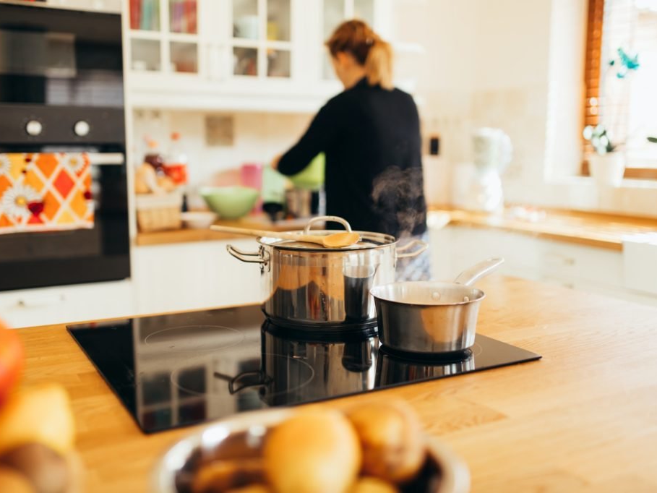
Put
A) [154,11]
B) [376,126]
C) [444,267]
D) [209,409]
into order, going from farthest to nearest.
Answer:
1. [444,267]
2. [154,11]
3. [376,126]
4. [209,409]

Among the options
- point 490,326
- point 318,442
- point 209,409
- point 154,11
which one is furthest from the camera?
point 154,11

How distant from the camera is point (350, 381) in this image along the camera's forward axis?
0.87 m

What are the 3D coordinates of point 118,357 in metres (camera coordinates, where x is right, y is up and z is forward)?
(-0.30, -0.16, 0.97)

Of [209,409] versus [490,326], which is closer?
[209,409]

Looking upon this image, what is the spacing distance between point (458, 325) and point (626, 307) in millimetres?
566

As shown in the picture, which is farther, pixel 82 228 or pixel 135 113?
pixel 135 113

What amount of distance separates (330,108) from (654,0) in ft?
5.33

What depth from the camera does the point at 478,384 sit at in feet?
2.92

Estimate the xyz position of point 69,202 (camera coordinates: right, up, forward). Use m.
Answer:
(-0.85, 0.15, 2.26)

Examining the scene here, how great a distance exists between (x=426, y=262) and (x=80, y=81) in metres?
1.31

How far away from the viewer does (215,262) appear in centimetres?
263

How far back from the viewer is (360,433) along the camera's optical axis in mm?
504

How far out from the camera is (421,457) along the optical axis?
0.51m

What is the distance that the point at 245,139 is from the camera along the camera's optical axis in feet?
10.6

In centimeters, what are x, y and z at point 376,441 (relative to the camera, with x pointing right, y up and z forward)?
(3, -14, 49)

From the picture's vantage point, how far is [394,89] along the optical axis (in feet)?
7.44

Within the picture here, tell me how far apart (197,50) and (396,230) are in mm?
1095

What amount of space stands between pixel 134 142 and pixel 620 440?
8.56 feet

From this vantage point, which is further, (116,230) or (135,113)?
(135,113)

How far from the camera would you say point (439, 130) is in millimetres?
3693

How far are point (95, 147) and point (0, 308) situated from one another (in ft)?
2.00

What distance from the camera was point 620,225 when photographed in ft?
9.07
